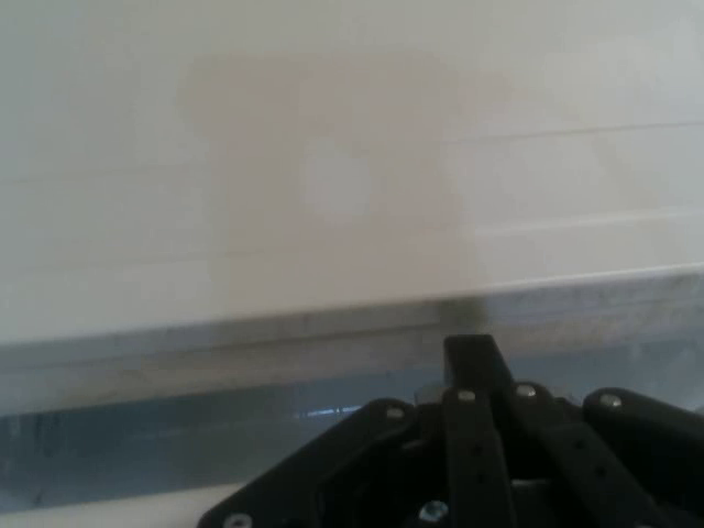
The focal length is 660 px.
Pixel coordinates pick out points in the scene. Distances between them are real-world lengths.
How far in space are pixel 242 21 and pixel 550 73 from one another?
107mm

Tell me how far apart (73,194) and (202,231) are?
3.9 centimetres

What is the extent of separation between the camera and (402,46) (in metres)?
0.230

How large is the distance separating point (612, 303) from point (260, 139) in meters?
0.117

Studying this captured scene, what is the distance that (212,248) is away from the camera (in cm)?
18.6

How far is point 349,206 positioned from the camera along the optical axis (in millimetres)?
195

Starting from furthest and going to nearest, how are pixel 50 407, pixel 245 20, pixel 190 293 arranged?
pixel 245 20 > pixel 50 407 > pixel 190 293

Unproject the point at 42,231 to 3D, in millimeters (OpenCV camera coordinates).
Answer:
(-86, -9, 185)

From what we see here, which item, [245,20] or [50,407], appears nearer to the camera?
[50,407]

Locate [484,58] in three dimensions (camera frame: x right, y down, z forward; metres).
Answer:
(0.045, -0.070, 0.229)

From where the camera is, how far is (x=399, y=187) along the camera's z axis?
200 mm

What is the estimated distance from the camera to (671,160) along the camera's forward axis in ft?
0.689

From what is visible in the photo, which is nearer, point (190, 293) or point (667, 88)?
point (190, 293)

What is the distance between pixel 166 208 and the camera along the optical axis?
0.191 m

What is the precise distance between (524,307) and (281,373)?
0.077 m

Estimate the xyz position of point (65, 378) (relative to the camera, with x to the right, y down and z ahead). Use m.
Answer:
(-0.081, 0.033, 0.189)

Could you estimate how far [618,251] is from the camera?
0.193 m

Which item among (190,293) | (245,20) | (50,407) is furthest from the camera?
(245,20)

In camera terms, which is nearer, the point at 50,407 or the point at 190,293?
the point at 190,293

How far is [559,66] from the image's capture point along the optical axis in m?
0.229

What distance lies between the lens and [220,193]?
19.5 cm

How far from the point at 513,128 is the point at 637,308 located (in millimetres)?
68

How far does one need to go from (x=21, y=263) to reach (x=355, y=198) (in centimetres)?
9.3
